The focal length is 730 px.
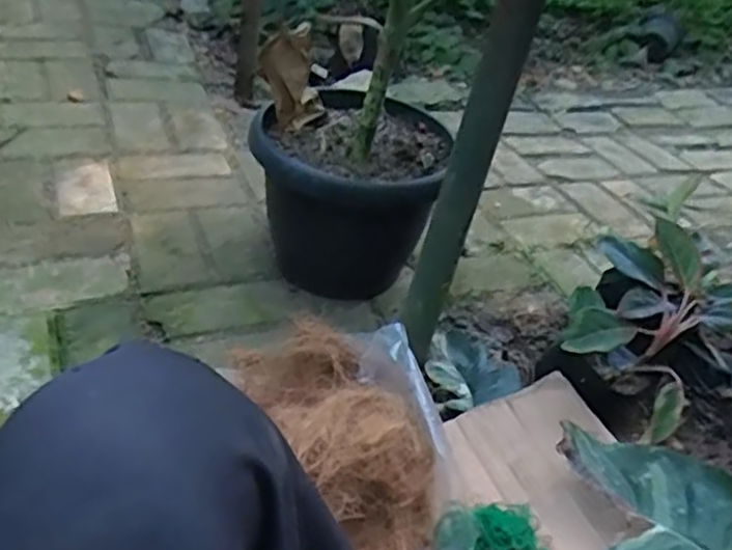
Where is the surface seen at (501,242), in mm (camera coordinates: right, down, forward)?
(237, -57, 1274)

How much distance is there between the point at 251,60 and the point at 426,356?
892 millimetres

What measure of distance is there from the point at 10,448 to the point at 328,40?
184.4cm

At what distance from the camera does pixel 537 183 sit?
1.53 metres

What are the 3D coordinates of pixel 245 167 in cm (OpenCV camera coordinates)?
(-22.3, -19.8, 134.3)

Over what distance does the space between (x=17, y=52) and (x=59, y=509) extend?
1460mm

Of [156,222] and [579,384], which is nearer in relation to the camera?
[579,384]

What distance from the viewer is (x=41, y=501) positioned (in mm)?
216

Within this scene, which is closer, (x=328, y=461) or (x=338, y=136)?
(x=328, y=461)

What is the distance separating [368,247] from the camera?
0.97 meters

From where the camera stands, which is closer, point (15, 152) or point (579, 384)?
point (579, 384)

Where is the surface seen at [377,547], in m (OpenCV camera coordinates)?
(0.011, 0.254, 0.678)

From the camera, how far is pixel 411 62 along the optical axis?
211.2 cm

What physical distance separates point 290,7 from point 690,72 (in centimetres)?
131.5

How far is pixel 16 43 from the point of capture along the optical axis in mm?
1481

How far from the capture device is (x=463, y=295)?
1.11m

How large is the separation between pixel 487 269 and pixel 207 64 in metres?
0.99

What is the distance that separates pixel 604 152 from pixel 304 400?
1289 millimetres

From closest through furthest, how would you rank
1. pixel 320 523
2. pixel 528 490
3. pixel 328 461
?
pixel 320 523 → pixel 328 461 → pixel 528 490

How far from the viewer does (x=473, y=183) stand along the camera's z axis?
0.83 m

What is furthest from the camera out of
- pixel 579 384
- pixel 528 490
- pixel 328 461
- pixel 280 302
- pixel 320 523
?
pixel 280 302

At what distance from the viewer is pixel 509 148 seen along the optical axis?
1652mm

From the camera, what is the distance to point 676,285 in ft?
2.72
